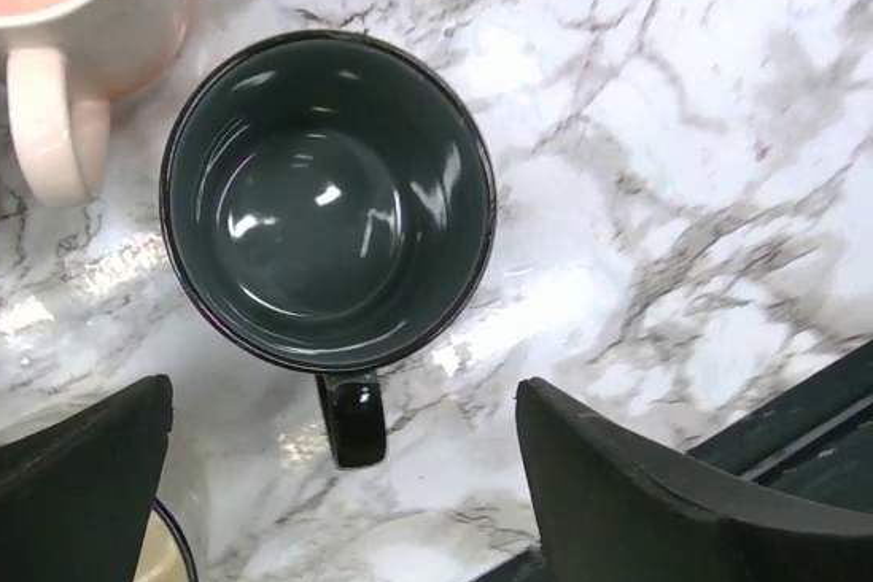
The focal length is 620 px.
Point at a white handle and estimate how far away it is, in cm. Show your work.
Pixel: (58, 121)
Edges: (58, 50), (58, 205)
Apparent size = 205 - 50 = 155 px
Real size ≈ 4.0 cm
Depth = focal length * real size / apparent size = 620 * 4.0 / 155 = 16.0 cm
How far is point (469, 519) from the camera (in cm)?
26.9
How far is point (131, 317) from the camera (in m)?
0.240
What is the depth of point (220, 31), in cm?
23.9
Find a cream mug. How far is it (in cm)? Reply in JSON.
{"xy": [69, 13], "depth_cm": 14.9}
